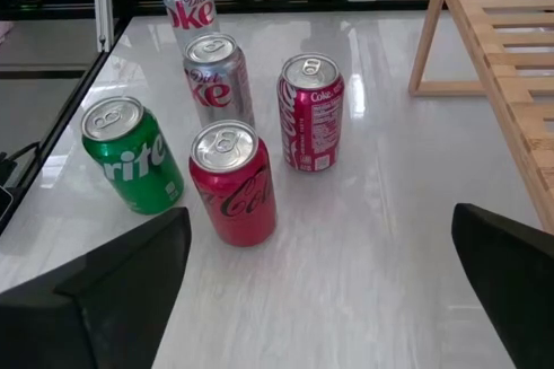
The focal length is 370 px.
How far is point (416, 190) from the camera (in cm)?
40.2
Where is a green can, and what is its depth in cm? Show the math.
Pixel: (123, 139)
Opposite edges: (104, 175), (161, 134)
Size in the image = √((161 − 104)² + (175 − 134)²) = 70 px
Physical size ≈ 6.3 cm
Depth = focal length × physical size ÷ size in the image = 370 × 6.3 ÷ 70 = 33.3 cm
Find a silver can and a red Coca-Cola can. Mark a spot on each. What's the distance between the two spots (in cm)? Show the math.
Silver can: pixel (216, 70), depth ≈ 36.7 cm
Red Coca-Cola can: pixel (230, 173), depth ≈ 27.8 cm
Gap in the image plane ≈ 10.5 cm
Depth gap = 36.7 − 27.8 = 8.9 cm
Distance = √(gap in the image plane² + depth gap²) = √(10.5² + 8.9²) = 13.8 cm
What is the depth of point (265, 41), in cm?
60.6
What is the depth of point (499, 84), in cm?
25.2
